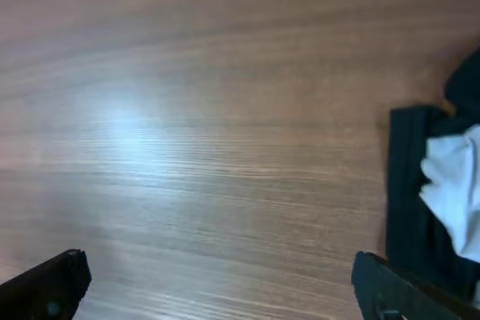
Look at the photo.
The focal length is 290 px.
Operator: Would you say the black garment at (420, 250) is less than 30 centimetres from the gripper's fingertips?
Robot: Yes
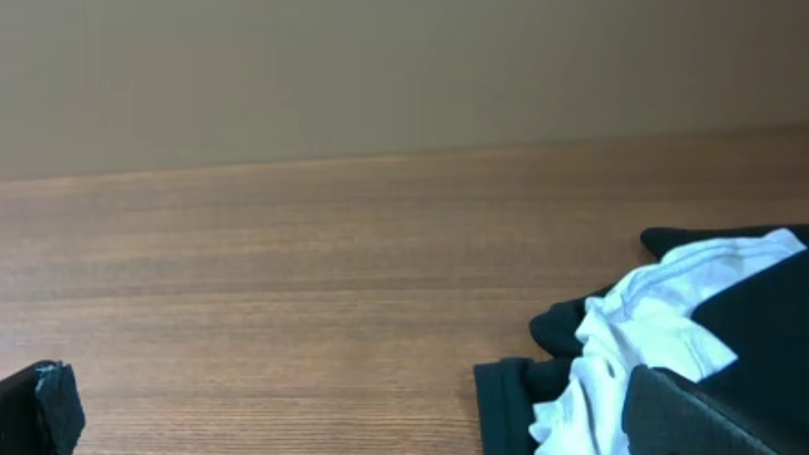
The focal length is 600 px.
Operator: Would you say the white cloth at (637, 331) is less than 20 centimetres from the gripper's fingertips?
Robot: No
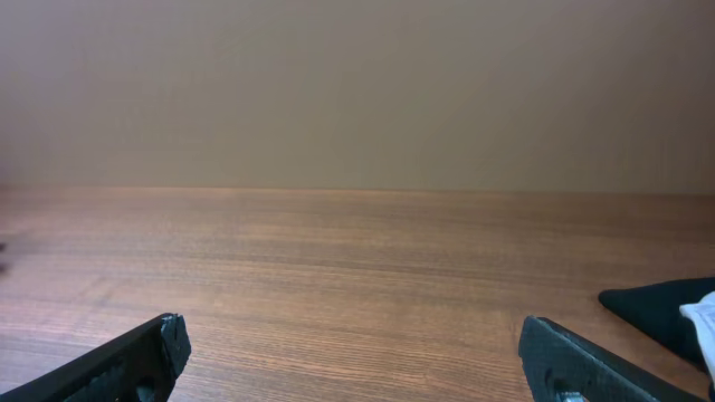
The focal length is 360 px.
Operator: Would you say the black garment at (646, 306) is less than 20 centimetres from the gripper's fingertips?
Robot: No
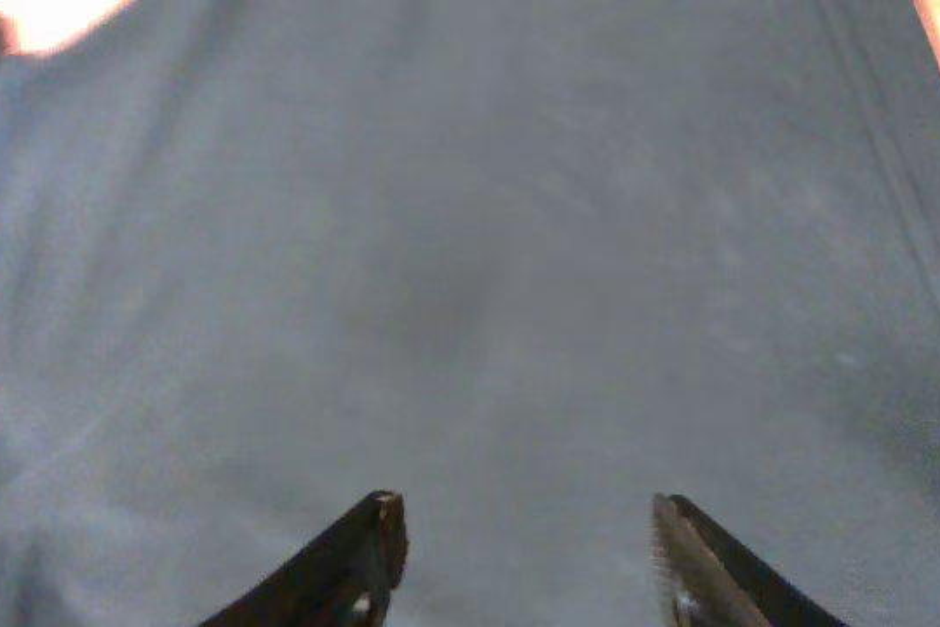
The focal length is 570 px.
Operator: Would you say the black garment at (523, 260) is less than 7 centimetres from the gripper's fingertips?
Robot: No
